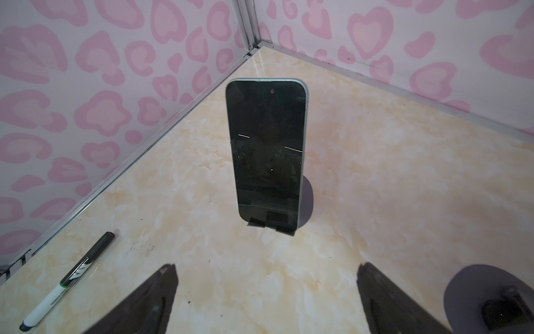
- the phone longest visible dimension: 145 millimetres.
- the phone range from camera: 153 millimetres.
